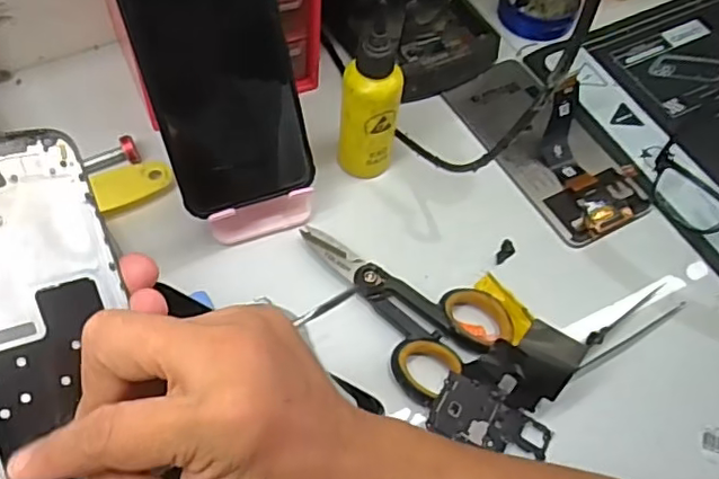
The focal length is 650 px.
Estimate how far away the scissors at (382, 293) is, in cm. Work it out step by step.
Opposite edges: (305, 225), (432, 403)
Actual size parallel to the image plane ~ 13.1 cm
Size in pixels = sqrt((432 - 305)**2 + (403 - 225)**2) = 219 px
Distance = focal length * actual size / size in pixels = 650 * 13.1 / 219 = 38.9 cm
